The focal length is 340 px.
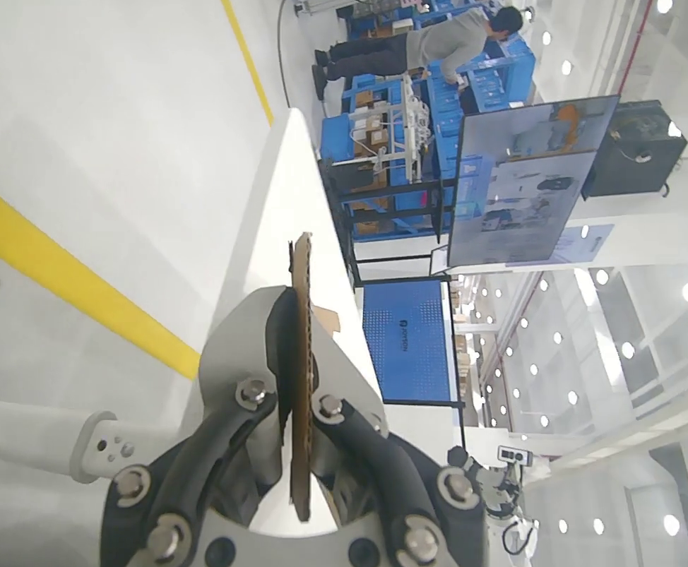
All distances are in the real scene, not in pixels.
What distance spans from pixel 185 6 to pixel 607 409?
6266 millimetres

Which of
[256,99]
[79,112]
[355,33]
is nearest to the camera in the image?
[79,112]

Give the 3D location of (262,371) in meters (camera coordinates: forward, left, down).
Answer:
(0.095, 0.023, 0.026)

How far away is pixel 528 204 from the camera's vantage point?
8.478ft

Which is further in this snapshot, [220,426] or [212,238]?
[212,238]

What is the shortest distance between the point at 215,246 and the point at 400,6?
5309 mm

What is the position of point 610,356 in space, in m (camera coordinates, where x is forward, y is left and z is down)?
(4.912, -3.666, 1.009)

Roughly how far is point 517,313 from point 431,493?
7.03 m

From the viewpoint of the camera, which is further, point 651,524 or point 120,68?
point 651,524

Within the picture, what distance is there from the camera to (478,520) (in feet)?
0.21

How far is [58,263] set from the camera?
2.063 ft

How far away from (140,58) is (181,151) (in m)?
0.27

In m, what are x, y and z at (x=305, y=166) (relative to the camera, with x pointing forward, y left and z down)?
(0.318, 0.036, -0.107)

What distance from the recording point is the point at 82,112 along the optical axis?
0.72m

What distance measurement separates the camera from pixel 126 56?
34.45 inches

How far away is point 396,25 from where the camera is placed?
16.016 feet

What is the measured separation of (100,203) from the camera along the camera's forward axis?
2.471ft

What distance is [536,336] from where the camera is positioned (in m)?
6.30

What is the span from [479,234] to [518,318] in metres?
4.29

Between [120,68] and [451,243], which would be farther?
[451,243]

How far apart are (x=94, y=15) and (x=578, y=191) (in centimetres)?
273.2

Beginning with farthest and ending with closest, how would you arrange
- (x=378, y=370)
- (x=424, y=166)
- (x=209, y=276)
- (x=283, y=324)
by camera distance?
(x=378, y=370) → (x=424, y=166) → (x=209, y=276) → (x=283, y=324)

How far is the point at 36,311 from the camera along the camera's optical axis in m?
0.57
